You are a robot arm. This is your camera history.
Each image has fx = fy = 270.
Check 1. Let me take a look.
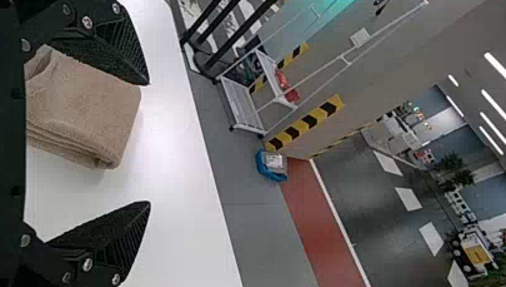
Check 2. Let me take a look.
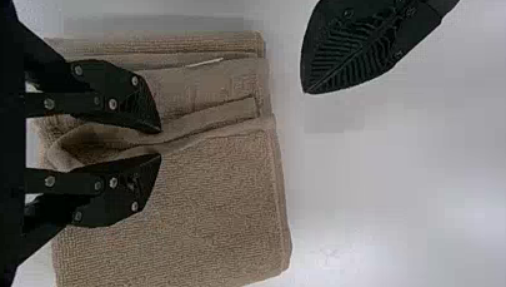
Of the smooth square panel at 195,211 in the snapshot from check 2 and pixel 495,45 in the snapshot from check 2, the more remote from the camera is pixel 495,45 in the snapshot from check 2.
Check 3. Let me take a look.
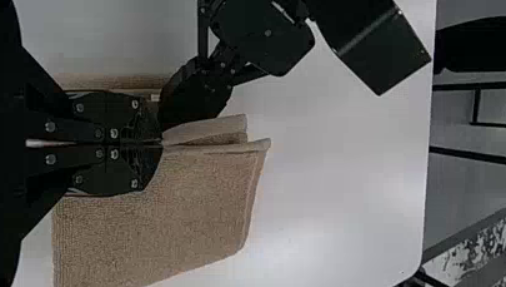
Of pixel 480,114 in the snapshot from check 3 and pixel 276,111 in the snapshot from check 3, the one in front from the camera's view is pixel 276,111 in the snapshot from check 3.
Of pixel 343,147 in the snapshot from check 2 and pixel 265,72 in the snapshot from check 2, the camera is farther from pixel 343,147 in the snapshot from check 2.
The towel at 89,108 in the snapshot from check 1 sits 0.40 m from the camera.
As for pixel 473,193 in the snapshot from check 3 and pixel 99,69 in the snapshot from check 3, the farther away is pixel 473,193 in the snapshot from check 3.
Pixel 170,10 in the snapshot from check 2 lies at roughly 0.22 m from the camera.
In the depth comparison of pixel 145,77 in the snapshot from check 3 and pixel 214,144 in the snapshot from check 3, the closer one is pixel 214,144 in the snapshot from check 3.
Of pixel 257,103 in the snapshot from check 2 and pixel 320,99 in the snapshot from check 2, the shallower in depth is pixel 257,103 in the snapshot from check 2.
